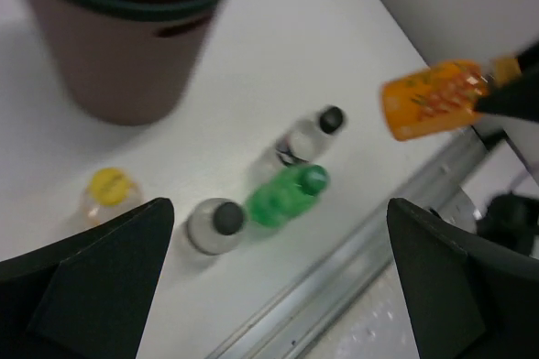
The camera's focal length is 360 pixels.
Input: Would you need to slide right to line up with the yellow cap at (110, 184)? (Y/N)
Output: N
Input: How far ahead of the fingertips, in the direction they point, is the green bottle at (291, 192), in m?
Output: 0.138
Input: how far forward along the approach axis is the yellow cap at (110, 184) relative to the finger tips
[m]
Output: 0.095
